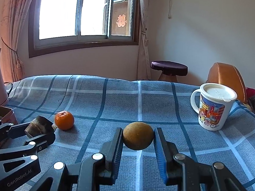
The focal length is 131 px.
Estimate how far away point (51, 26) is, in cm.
99.9
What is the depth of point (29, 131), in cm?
12.9
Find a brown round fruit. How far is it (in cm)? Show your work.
Pixel: (138, 135)
Endpoints: (122, 136), (154, 136)
Span in pixels = 154 - 122 = 32 px
Real span: about 2.6 cm
Depth = focal length * real span / span in pixels = 131 * 2.6 / 32 = 10.6 cm
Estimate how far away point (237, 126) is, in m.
0.253
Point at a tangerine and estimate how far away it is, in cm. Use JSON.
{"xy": [64, 120], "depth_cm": 25.0}
